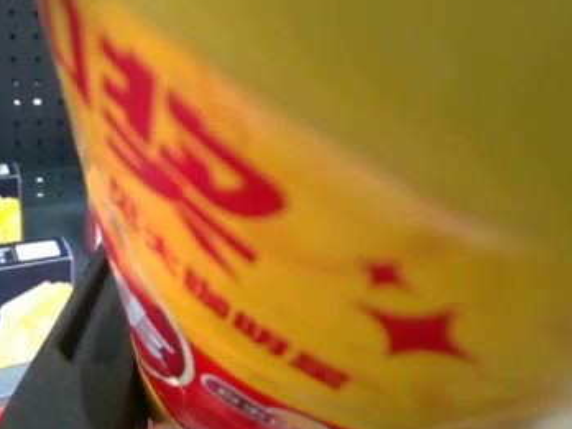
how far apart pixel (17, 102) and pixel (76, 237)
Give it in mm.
156 mm
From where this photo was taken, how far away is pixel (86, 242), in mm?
567 mm
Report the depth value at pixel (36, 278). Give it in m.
0.397 m
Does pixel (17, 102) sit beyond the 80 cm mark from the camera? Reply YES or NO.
NO
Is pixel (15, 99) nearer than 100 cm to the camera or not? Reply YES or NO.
YES
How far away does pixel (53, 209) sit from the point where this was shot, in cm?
60.4 cm
